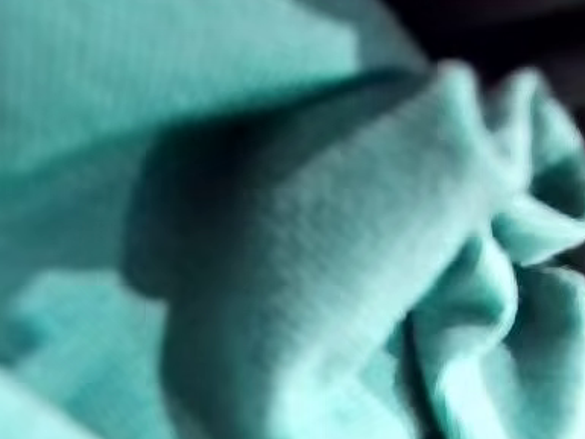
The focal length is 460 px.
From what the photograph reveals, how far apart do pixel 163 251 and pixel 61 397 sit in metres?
0.016

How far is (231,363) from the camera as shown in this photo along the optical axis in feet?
0.139

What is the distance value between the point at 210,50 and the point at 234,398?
0.032 metres

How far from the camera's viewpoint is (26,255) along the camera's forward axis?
0.045 meters

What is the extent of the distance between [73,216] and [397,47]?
0.036 meters

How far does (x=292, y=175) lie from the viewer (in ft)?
0.145

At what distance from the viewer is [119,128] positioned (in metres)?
0.045

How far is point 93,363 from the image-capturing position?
0.044 metres

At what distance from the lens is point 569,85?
6.7cm

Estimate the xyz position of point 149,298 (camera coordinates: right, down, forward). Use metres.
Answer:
(-0.014, 0.008, 0.047)

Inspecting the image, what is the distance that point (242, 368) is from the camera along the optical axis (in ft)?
0.138

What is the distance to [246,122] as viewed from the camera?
0.158 feet

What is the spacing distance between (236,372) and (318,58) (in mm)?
31

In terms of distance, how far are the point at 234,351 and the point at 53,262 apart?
0.060 feet

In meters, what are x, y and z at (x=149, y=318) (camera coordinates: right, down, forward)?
(-0.014, 0.010, 0.046)

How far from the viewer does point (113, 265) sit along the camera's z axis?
0.152ft

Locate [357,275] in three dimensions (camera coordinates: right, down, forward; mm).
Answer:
(6, 6, 44)
